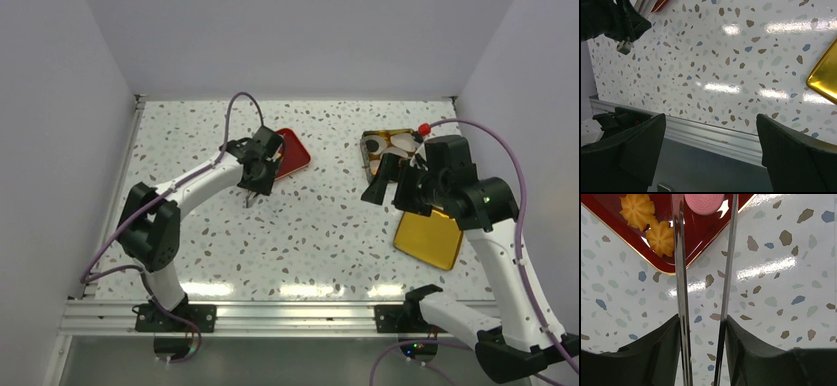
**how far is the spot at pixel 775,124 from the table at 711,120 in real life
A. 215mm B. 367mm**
B

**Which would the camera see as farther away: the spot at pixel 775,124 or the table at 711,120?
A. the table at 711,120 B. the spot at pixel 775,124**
A

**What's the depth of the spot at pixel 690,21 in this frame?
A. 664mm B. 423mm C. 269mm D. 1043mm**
B

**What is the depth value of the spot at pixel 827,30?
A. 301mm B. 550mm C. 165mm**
A

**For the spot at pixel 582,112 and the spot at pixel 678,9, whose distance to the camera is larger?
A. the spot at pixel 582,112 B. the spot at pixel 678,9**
A

